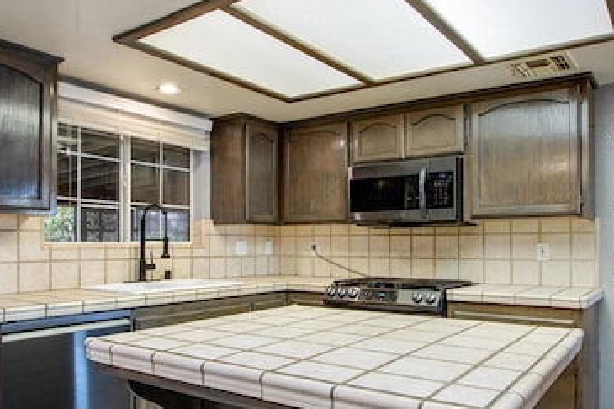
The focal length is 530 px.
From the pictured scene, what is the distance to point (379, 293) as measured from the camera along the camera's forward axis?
317cm

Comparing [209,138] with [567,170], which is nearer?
[567,170]

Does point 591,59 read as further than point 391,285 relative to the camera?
No

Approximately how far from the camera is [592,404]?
2.81 meters

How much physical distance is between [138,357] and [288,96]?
2348 millimetres

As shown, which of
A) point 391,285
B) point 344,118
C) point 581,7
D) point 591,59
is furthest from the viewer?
point 344,118

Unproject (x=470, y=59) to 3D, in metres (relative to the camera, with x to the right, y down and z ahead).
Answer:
(0.79, -0.70, 2.63)

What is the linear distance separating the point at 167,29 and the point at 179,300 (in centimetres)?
135

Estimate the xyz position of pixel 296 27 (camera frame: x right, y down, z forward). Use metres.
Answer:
(-0.04, -0.73, 2.28)

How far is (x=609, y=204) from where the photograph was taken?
305 centimetres

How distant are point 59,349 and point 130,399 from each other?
511 mm

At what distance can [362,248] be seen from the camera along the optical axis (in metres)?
3.99

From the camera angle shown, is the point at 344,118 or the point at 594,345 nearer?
the point at 594,345

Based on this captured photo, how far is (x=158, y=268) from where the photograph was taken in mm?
3483

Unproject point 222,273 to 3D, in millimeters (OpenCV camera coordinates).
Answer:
(-623, 517, 3949)

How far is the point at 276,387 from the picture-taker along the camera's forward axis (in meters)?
0.99

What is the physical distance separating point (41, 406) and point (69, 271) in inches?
36.7

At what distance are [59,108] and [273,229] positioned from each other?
195 cm

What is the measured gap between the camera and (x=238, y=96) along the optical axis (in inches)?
132

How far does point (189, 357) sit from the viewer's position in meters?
1.15

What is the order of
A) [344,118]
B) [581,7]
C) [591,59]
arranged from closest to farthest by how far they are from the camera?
[581,7] < [591,59] < [344,118]

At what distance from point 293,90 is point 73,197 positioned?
1.44 meters

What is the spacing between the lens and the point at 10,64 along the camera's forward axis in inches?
99.0
